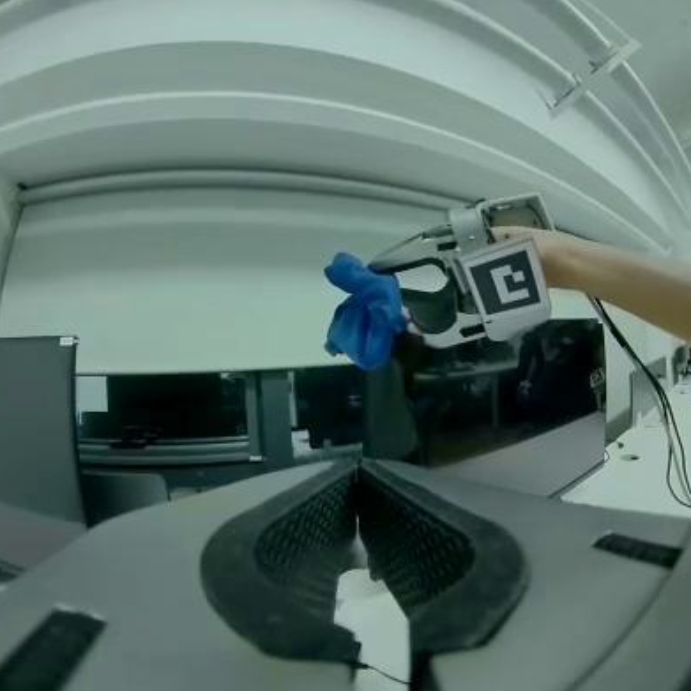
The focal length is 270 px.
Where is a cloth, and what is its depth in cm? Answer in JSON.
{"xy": [363, 313], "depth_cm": 25.6}
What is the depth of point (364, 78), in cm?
65.0
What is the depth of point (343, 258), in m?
0.286
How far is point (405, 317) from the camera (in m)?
0.240
